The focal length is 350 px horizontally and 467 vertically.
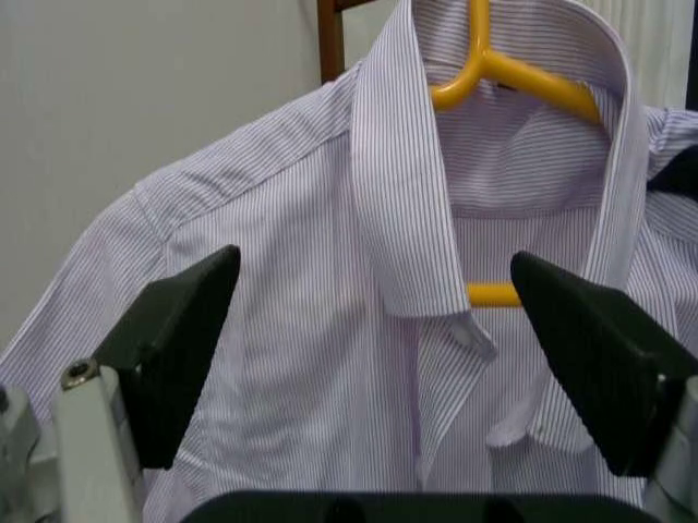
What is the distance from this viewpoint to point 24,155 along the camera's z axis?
41.8 cm

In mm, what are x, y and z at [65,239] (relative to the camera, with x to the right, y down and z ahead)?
(-356, -24, 444)

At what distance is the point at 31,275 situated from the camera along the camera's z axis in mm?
419

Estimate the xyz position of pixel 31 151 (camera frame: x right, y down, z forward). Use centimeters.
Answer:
(-38.1, -10.2, 42.2)

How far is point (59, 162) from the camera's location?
44.3cm

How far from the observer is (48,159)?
434 millimetres

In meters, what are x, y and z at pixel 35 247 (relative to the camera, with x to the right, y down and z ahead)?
(-0.375, -0.015, 0.422)

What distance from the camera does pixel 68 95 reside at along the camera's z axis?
45.4 cm

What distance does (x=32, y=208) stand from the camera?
421 millimetres

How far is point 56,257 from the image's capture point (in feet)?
1.44

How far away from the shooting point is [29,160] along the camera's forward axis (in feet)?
1.38

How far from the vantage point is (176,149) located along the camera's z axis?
57.2 centimetres
